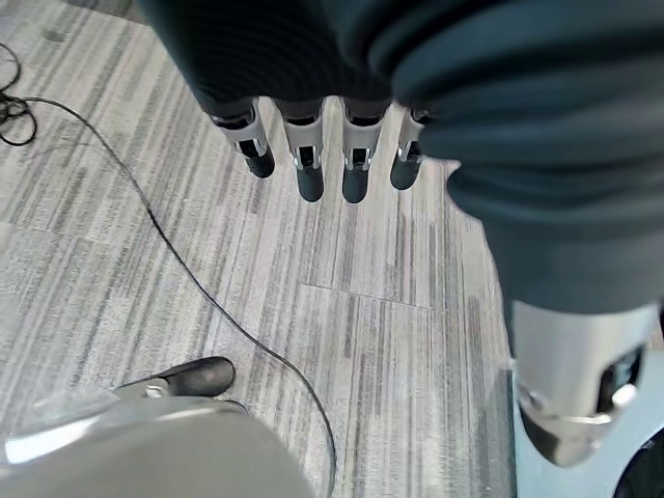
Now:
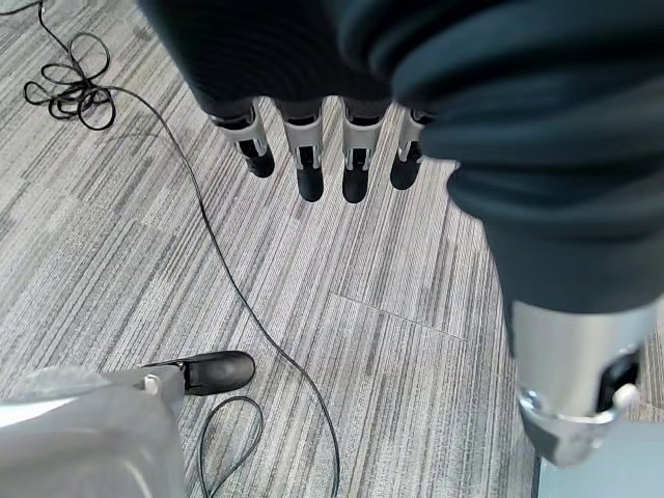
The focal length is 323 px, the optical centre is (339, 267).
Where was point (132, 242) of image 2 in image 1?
[80, 261]
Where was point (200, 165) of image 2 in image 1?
[141, 170]
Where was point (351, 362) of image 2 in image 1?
[329, 348]
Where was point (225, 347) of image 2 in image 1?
[200, 354]
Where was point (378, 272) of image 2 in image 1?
[342, 256]
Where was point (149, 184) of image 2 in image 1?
[88, 196]
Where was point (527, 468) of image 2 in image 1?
[502, 416]
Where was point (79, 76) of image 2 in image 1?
out of view
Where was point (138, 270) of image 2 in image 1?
[92, 290]
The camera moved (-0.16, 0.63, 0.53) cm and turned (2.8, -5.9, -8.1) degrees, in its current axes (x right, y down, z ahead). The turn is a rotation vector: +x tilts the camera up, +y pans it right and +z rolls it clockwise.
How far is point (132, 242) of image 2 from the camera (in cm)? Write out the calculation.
Same point in image 1: (80, 261)
Lens distortion: small
Corrected for the turn = (80, 261) rotated by (-2.8, 5.9, 8.1) degrees = (133, 245)
Parallax in y = 245 - 242 = 3 px, too small to triangulate
Depth by eye ≈ 58.8 cm
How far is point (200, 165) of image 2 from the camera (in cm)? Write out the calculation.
Same point in image 1: (141, 170)
Lens distortion: small
Corrected for the turn = (141, 170) rotated by (-2.8, 5.9, 8.1) degrees = (200, 169)
Parallax in y = 169 - 165 = 4 px, too small to triangulate
Depth by eye ≈ 66.6 cm
